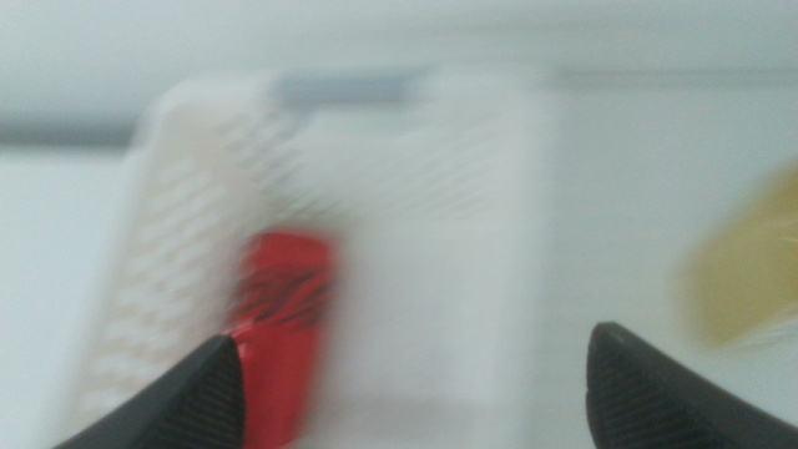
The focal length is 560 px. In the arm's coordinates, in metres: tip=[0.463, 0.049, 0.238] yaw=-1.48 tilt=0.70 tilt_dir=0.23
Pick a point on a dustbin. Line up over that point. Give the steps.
Dustbin: at (373, 250)
Where the gripper would land: (460, 398)
Error right in the image ≈ -0.051 m
Error up in the image ≈ 0.095 m
Image right, in the arm's axes = (cos(yaw), sin(yaw)) = (cos(-1.48), sin(-1.48)) = (0.091, -0.996)
Image up, in the arm's axes = (-sin(yaw), cos(yaw)) = (0.996, 0.091)
Move = error right * image right + error up * image up = -0.051 * (0.091, -0.996) + 0.095 * (0.996, 0.091) = (0.090, 0.059) m
Target = tip + move = (0.463, 0.049) + (0.090, 0.059) = (0.553, 0.108) m
Distance to move = sqrt(0.090^2 + 0.059^2) = 0.108 m
Already lined up (within 0.02 m)? 0.108 >= 0.02, so no
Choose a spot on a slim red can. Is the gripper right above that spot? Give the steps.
Slim red can: at (286, 327)
Where the gripper would land: (460, 398)
Error right in the image ≈ -0.102 m
Error up in the image ≈ 0.045 m
Image right, in the arm's axes = (cos(yaw), sin(yaw)) = (cos(-1.48), sin(-1.48)) = (0.091, -0.996)
Image up, in the arm's axes = (-sin(yaw), cos(yaw)) = (0.996, 0.091)
Move = error right * image right + error up * image up = -0.102 * (0.091, -0.996) + 0.045 * (0.996, 0.091) = (0.036, 0.106) m
Target = tip + move = (0.463, 0.049) + (0.036, 0.106) = (0.499, 0.155) m
Distance to move = sqrt(0.036^2 + 0.106^2) = 0.112 m
Lined up (within 0.02 m)? 0.112 >= 0.02, so no
